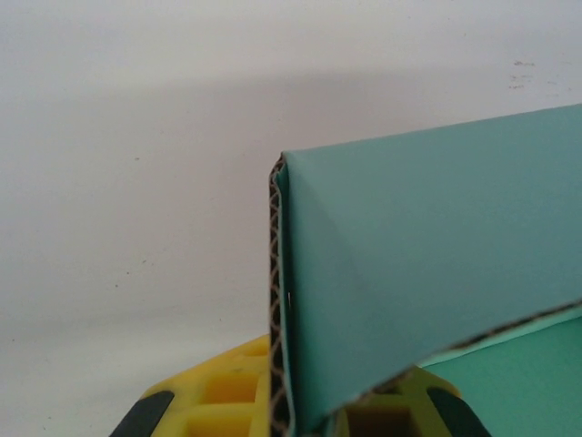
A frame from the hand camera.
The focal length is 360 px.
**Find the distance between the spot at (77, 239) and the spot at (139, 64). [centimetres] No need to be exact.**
13

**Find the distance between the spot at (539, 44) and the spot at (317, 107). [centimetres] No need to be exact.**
24

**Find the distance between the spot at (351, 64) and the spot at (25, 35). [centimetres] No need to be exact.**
23

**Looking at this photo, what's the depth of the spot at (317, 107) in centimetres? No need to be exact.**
26

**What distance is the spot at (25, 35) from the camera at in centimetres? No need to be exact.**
24

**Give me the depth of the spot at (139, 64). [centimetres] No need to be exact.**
25

